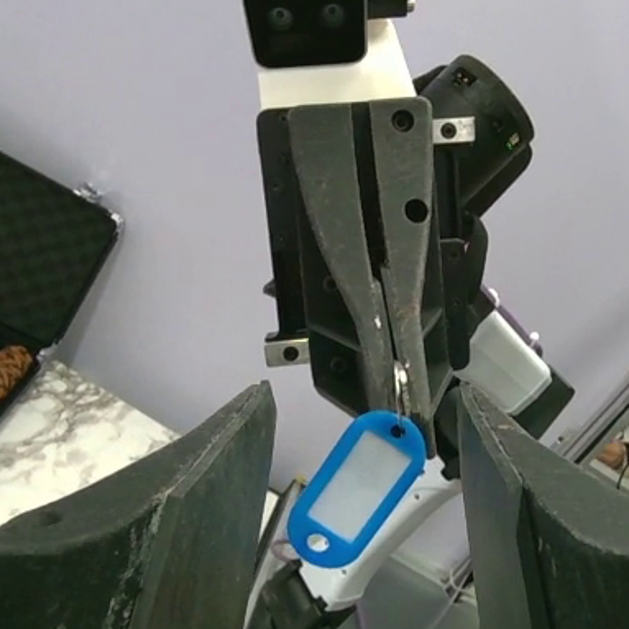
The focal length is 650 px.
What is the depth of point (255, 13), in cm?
21.8
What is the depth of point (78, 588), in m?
0.057
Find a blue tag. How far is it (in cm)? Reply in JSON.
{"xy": [375, 463], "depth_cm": 16.3}
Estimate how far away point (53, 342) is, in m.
0.858
